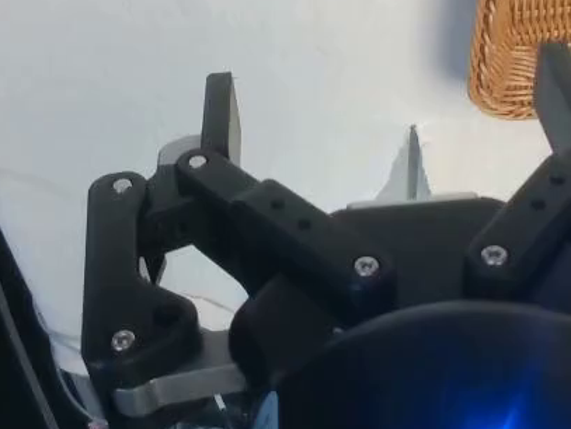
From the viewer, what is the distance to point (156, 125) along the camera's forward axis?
0.703 meters

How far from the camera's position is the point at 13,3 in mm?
617

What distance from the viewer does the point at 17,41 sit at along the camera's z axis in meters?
0.643

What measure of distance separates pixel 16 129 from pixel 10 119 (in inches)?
0.43

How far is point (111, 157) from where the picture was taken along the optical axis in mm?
733

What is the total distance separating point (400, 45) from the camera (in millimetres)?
639

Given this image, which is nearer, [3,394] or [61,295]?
[61,295]

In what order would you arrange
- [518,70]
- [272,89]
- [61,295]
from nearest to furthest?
1. [518,70]
2. [272,89]
3. [61,295]

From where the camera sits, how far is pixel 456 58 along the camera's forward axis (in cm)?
64.8

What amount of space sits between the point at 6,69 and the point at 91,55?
0.070 meters

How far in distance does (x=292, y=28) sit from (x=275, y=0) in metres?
0.027

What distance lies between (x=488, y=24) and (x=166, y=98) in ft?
0.863

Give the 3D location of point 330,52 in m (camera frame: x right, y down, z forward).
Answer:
(0.034, -0.123, 0.644)

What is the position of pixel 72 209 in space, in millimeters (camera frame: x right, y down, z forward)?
(-196, -5, 785)

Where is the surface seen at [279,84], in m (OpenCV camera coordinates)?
(-0.004, -0.102, 0.668)

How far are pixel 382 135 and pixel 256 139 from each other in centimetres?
10.6

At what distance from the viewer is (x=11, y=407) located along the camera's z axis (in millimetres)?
1211

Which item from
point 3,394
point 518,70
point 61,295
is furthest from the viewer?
point 3,394

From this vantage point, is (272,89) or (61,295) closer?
(272,89)

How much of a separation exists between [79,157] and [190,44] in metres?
0.162

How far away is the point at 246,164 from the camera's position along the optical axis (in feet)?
2.415

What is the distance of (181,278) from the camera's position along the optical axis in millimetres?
851
